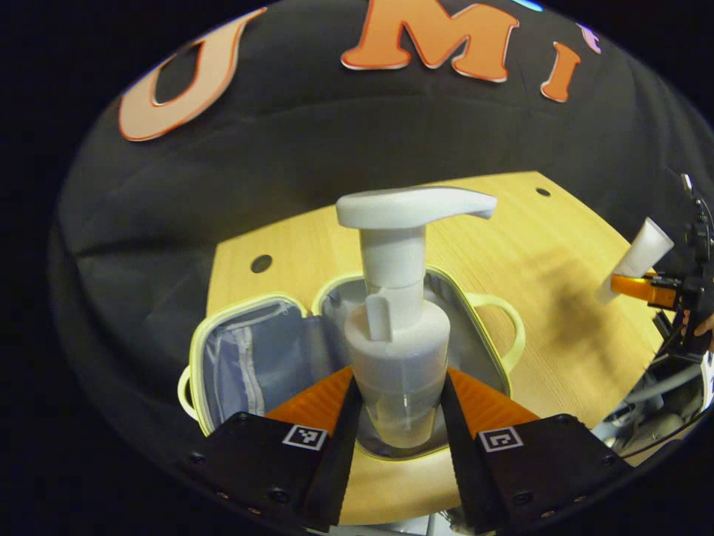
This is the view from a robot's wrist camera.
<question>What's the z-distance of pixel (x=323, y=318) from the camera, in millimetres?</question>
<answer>343 mm, roughly.</answer>
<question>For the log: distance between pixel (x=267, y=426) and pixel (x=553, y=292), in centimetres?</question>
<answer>That's roughly 42.1 cm.</answer>
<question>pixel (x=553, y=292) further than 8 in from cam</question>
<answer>yes</answer>
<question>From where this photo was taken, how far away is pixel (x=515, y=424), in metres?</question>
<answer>0.061 m, roughly.</answer>
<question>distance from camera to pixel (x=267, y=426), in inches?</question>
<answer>2.8 in.</answer>
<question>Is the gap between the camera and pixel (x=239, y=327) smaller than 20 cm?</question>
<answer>no</answer>
